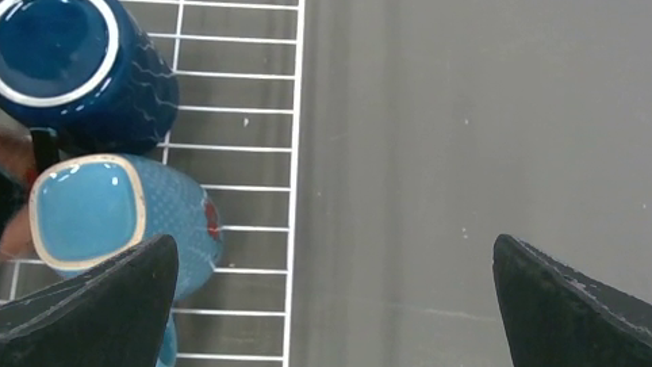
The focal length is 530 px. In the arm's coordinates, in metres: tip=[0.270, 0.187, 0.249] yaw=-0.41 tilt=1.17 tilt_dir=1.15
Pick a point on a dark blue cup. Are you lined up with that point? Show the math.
Dark blue cup: at (66, 61)
Where the gripper would land if lowered straight down: (328, 300)
Offset right in the image ~ -0.138 m
Offset up in the image ~ 0.111 m
Image right, in the arm's axes = (cos(yaw), sin(yaw)) = (cos(-0.41), sin(-0.41)) = (0.917, -0.399)
Image up, in the arm's axes = (-sin(yaw), cos(yaw)) = (0.399, 0.917)
Move = offset right * image right + offset up * image up = -0.138 * (0.917, -0.399) + 0.111 * (0.399, 0.917) = (-0.082, 0.157) m
Goal = tip + move = (0.270, 0.187) + (-0.082, 0.157) = (0.188, 0.344) m
Distance to move = sqrt((-0.082)**2 + 0.157**2) = 0.177 m
Lined up (within 0.02 m)? 0.177 >= 0.02, so no
